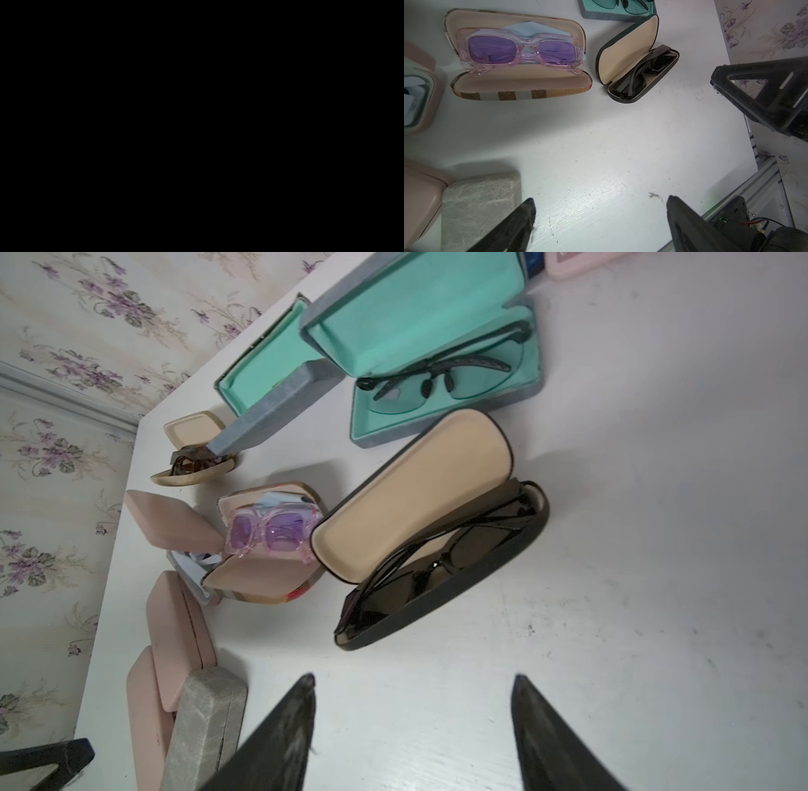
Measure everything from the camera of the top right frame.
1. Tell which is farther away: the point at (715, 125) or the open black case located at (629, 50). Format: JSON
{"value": "point at (715, 125)"}
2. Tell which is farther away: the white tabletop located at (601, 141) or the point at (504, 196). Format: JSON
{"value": "white tabletop located at (601, 141)"}
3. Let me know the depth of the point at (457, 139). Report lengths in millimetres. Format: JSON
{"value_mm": 178}
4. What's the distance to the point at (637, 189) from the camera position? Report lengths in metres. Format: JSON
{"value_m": 0.259}
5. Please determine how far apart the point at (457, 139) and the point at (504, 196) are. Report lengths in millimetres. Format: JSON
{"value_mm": 92}
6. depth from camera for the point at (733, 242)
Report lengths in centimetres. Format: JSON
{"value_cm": 27.8}
